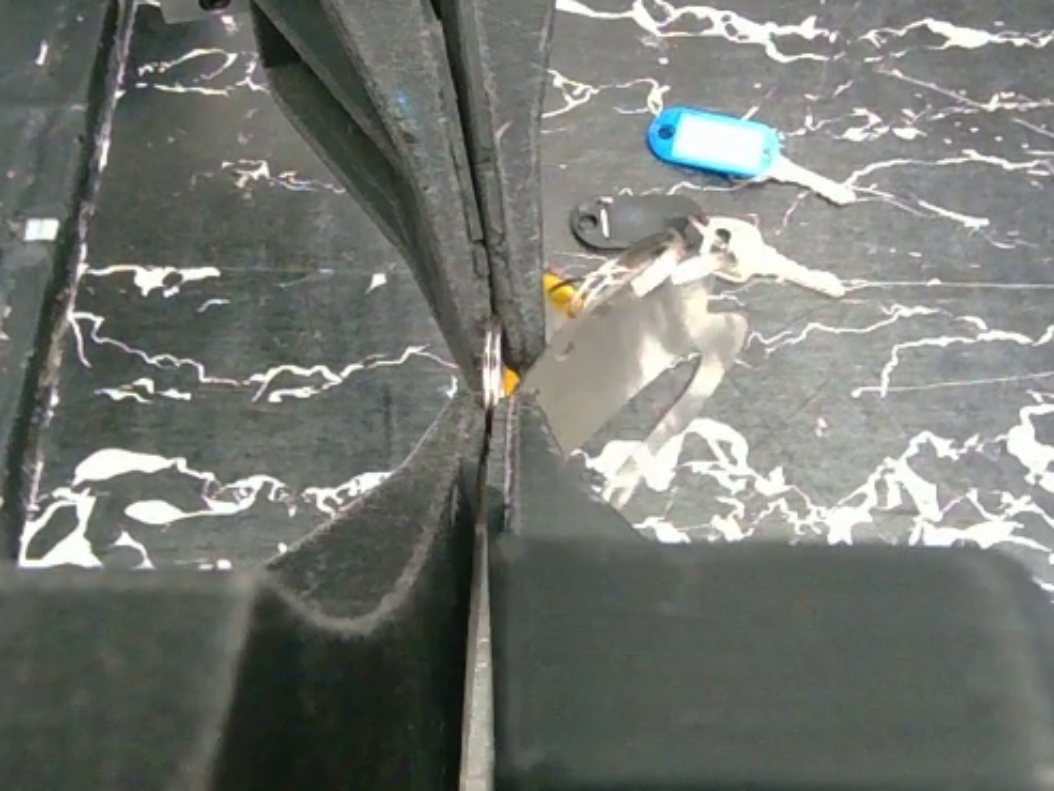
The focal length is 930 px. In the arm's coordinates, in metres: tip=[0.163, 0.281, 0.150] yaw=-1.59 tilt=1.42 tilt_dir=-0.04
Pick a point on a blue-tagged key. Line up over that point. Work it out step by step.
Blue-tagged key: at (704, 142)
Spot straight below the gripper: (451, 609)
Offset right in the image ≈ 0.088 m
Offset up in the image ≈ 0.169 m
Image right, in the arm's axes = (cos(yaw), sin(yaw)) = (cos(-1.59), sin(-1.59)) = (-0.019, -1.000)
Image up, in the arm's axes = (-sin(yaw), cos(yaw)) = (1.000, -0.019)
Move = offset right * image right + offset up * image up = 0.088 * (-0.019, -1.000) + 0.169 * (1.000, -0.019) = (0.167, -0.091) m
Target = tip + move = (0.163, 0.281) + (0.167, -0.091) = (0.330, 0.190) m
Length of the move = sqrt(0.167^2 + (-0.091)^2) = 0.190 m
Lined up before the move (within 0.02 m)? 0.190 >= 0.02, so no
